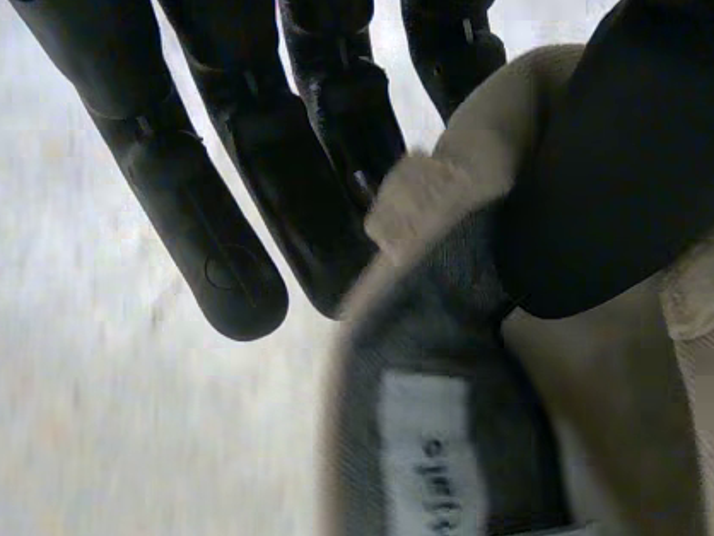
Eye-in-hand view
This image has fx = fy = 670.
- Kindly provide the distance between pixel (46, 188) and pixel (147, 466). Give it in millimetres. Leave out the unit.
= 354
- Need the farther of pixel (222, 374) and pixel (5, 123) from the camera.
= pixel (5, 123)
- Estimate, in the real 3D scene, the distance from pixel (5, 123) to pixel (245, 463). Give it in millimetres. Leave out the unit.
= 519
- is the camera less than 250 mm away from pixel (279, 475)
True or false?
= False
